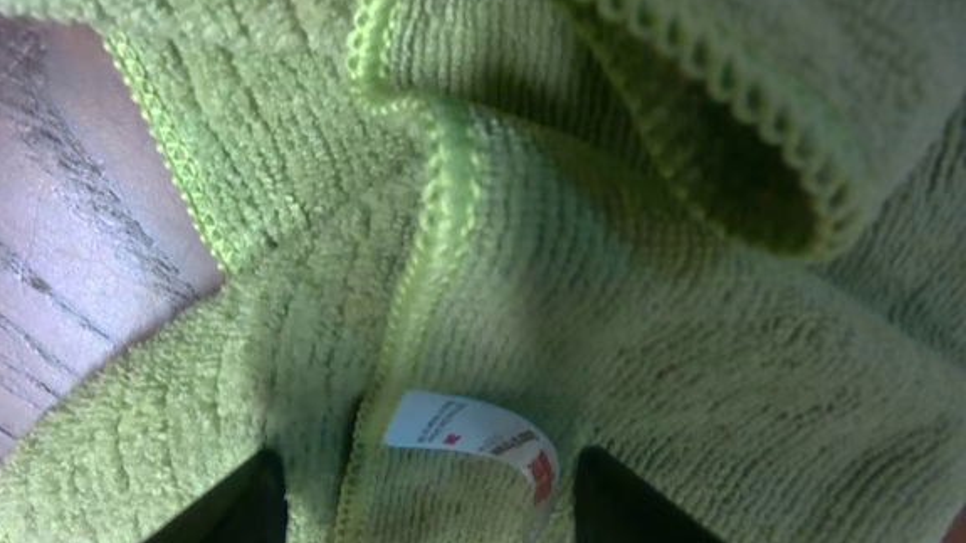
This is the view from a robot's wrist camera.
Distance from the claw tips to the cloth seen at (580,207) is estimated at 2.2 in.
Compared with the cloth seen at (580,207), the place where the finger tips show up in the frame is lower.
